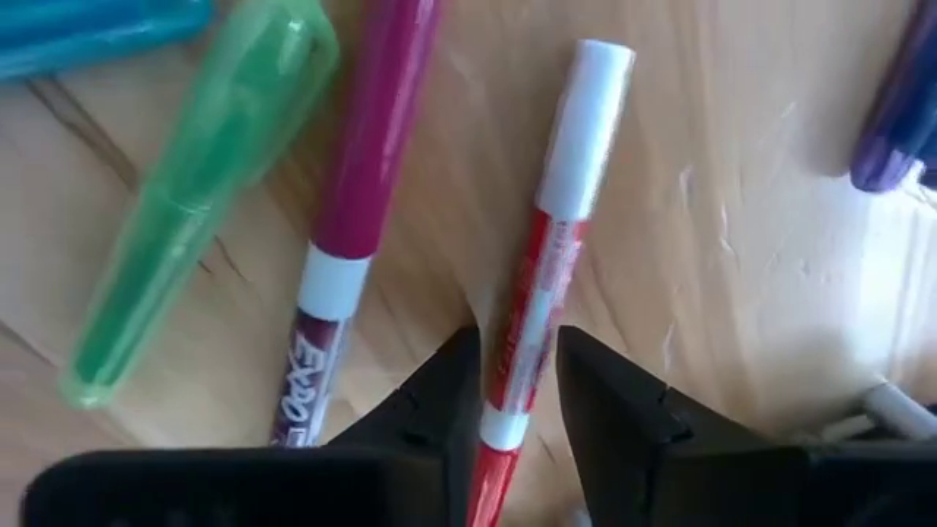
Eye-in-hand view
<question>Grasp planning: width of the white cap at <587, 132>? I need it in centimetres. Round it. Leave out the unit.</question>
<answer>1</answer>
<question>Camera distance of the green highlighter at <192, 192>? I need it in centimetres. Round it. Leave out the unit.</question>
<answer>8</answer>
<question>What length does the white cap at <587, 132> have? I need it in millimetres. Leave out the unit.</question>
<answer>32</answer>
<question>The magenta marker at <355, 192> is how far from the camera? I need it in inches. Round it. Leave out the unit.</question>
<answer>3</answer>
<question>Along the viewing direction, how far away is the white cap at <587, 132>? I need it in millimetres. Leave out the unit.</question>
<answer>87</answer>
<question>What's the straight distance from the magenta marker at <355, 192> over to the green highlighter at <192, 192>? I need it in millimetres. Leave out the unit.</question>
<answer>25</answer>
